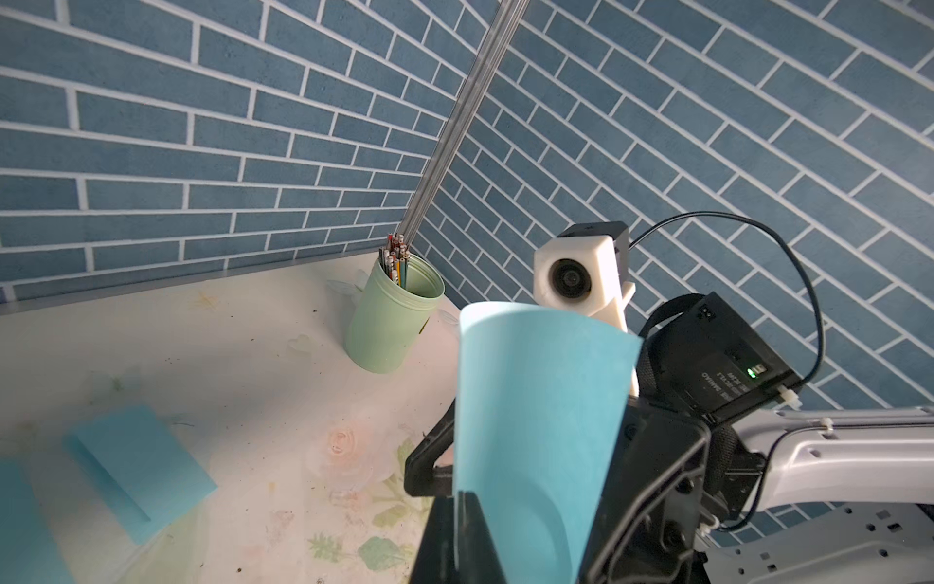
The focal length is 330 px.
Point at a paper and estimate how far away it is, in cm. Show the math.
Pixel: (151, 481)
Edge pixels: (103, 416), (177, 517)
Size in pixels = sqrt((177 - 103)^2 + (517 - 416)^2) = 125 px
Real size: about 12.2 cm
Depth = focal length * real size / size in pixels = 330 * 12.2 / 125 = 32.2 cm
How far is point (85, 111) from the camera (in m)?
0.304
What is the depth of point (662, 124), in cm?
53.9
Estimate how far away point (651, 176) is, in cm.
56.4
